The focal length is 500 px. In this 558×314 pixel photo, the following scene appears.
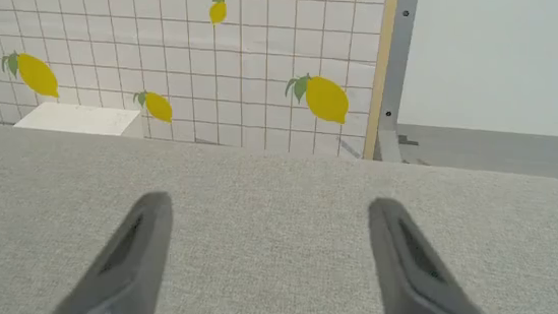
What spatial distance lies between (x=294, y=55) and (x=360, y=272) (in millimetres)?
643

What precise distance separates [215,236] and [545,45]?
940 mm

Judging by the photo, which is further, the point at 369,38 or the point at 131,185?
the point at 369,38

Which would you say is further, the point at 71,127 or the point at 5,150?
the point at 71,127

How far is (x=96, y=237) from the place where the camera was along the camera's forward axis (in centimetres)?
33.3

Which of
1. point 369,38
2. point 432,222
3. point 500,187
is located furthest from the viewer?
point 369,38

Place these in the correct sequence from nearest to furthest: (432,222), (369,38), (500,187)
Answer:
(432,222)
(500,187)
(369,38)

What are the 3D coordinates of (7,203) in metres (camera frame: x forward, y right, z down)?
(0.362, -0.202, 0.035)

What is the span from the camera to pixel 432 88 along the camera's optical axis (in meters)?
1.103

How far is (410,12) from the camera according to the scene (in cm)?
100.6

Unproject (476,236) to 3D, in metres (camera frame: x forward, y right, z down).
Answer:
(0.361, 0.140, 0.056)

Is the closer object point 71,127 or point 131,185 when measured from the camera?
point 131,185

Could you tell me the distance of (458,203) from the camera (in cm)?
40.1

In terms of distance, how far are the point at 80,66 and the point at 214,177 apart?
26.99 inches

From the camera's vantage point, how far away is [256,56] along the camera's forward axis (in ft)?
3.012

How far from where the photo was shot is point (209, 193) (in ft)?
1.281

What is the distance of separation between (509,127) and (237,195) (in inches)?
36.22

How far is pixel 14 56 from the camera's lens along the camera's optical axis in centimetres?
98.1

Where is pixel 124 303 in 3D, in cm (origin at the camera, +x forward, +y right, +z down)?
(8.0, -2.5, 2.4)

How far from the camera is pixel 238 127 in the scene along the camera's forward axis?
997 mm

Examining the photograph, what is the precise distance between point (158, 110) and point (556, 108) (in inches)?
33.06

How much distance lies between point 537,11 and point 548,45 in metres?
0.076

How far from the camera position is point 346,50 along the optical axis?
0.892 meters
